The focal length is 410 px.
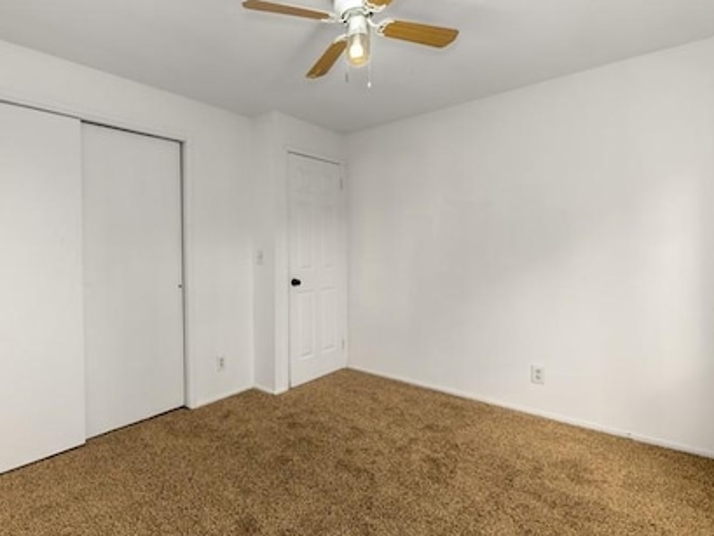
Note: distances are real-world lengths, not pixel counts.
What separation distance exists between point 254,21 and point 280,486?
2.34 m

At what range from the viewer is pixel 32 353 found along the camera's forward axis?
2.09 meters

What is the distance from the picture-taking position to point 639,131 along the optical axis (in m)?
2.78

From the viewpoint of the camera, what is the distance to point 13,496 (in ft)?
5.99

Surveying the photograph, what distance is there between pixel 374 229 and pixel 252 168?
4.15 feet

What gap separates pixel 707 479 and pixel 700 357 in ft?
2.09

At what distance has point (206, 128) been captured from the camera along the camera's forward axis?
3.02 metres

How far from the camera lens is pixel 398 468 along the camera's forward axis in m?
2.36

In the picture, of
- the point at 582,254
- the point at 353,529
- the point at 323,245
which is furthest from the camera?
the point at 323,245

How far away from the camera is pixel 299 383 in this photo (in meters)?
3.58

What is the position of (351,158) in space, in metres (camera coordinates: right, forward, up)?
(-0.09, 4.02, 1.09)

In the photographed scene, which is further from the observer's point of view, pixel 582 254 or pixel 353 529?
pixel 582 254

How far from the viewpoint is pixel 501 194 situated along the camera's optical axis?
3.27 meters

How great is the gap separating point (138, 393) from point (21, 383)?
30.7 inches

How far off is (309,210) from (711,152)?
263 cm

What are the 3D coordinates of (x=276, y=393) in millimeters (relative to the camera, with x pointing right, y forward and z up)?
(-690, 3345, -1012)

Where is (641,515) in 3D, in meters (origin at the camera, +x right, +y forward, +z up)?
(1.21, 2.11, -1.08)

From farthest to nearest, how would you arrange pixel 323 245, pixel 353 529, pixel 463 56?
1. pixel 323 245
2. pixel 463 56
3. pixel 353 529

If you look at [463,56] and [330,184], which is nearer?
[463,56]

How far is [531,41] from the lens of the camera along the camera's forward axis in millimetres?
2417

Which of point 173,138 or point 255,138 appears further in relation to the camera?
point 255,138

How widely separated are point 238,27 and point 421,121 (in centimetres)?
198

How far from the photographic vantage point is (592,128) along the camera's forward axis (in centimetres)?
291
